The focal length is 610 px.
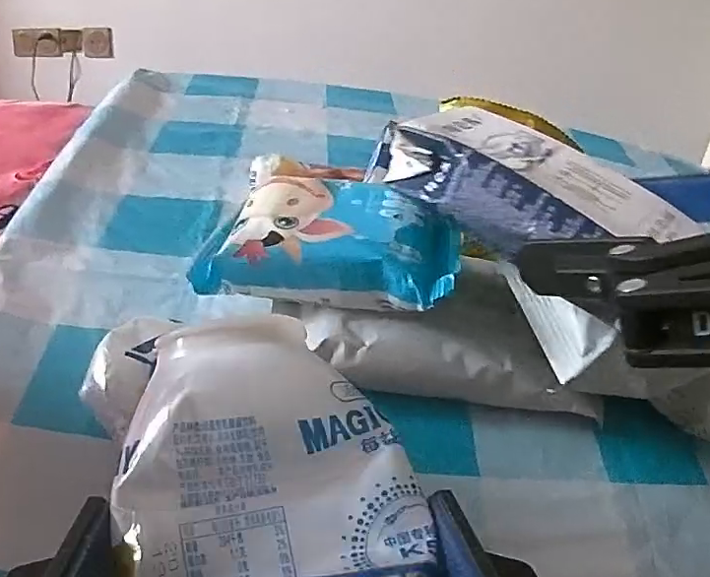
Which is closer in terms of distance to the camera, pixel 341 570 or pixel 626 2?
pixel 341 570

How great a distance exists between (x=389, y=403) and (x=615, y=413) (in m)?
0.104

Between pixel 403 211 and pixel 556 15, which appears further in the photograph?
pixel 556 15

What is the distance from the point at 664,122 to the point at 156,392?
5.500 ft

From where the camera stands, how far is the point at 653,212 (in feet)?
0.652

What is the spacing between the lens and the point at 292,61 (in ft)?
4.857

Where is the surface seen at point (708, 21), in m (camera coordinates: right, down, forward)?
(0.939, -0.710, 1.269)

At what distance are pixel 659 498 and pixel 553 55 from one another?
1.416 m

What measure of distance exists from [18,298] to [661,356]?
23.9 cm

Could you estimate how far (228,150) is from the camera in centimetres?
37.2

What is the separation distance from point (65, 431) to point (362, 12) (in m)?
1.414

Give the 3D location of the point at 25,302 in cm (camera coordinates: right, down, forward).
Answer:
(-13.9, 0.4, 22.9)

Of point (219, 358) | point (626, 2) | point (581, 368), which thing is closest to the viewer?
point (219, 358)

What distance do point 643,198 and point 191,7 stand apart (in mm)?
1484

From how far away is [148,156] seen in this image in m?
0.350

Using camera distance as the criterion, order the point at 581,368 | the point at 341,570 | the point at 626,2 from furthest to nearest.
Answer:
1. the point at 626,2
2. the point at 581,368
3. the point at 341,570

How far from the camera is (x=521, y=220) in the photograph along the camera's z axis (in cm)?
19.2

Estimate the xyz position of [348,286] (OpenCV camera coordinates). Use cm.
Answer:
(-0.2, -0.1, 22.0)

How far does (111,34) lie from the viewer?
4.802ft

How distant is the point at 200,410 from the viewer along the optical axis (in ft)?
0.361

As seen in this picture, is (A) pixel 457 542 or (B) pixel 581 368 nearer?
(A) pixel 457 542

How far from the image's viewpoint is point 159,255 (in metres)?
0.272

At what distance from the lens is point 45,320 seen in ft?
0.736
